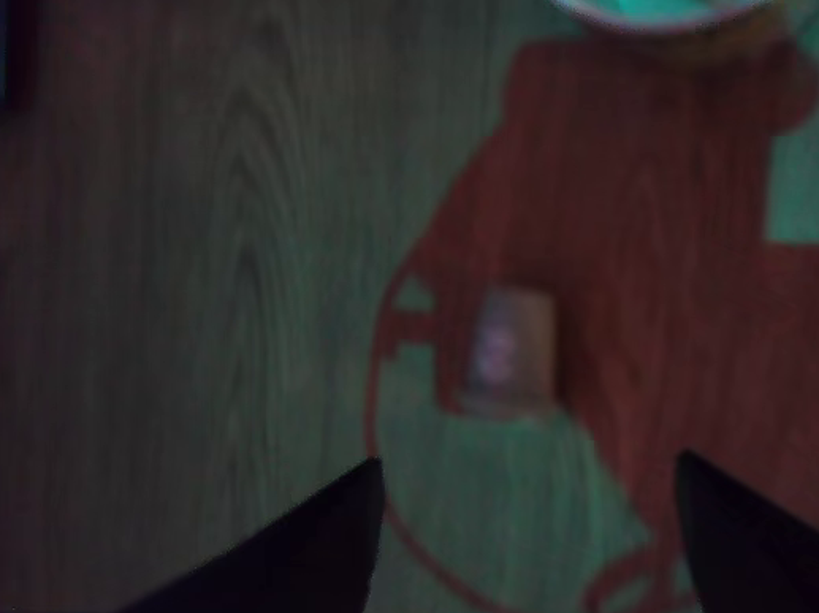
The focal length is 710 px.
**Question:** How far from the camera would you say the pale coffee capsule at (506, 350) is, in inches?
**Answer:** It's 9.3 inches away.

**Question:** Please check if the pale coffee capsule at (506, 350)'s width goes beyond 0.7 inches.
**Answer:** yep

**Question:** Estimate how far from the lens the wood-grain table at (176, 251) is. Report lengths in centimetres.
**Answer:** That's 32.5 centimetres.

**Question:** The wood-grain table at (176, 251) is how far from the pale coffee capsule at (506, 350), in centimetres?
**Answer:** Somewhere around 17.8 centimetres.

